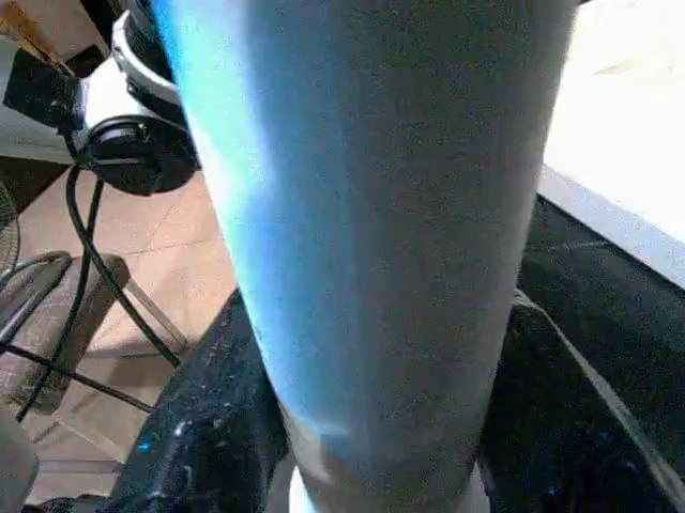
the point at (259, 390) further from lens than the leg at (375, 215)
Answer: yes
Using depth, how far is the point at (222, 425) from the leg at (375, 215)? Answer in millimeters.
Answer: 39
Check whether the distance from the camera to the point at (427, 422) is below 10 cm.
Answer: yes
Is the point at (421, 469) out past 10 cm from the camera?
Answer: no
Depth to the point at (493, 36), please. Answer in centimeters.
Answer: 3.6
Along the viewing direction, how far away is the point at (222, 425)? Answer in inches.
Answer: 2.4
